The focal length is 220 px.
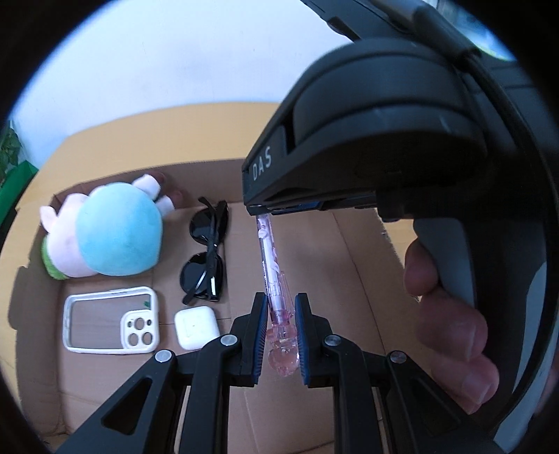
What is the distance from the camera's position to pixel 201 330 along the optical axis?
0.534 ft

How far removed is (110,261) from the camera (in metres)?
0.15

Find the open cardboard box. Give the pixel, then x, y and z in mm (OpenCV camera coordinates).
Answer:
(366, 250), at (98, 9, 235)

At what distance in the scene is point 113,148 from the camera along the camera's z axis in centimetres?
31.9

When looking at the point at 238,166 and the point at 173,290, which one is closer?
the point at 173,290

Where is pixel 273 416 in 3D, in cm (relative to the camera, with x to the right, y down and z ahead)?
(-0.7, 15.2, 14.3)

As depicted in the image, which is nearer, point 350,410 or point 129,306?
point 350,410

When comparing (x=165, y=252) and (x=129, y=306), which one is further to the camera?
(x=165, y=252)

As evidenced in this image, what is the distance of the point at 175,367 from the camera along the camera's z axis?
63 millimetres

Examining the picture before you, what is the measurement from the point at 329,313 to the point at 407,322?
0.263 feet

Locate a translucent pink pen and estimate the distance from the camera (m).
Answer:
[271,268], 0.122 m

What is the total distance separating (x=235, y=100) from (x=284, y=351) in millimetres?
661

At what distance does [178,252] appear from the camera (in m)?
0.22

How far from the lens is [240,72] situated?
46.2 cm

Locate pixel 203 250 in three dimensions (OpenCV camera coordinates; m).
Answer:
(-0.083, 0.009, 0.221)

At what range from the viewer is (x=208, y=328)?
0.546 ft

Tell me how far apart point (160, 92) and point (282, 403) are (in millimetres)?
739

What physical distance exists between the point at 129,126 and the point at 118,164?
0.606ft

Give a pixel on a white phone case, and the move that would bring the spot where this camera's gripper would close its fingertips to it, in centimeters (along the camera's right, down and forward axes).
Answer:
[108,320], offset (-17.6, 4.5, 2.6)

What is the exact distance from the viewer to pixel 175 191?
0.23 m
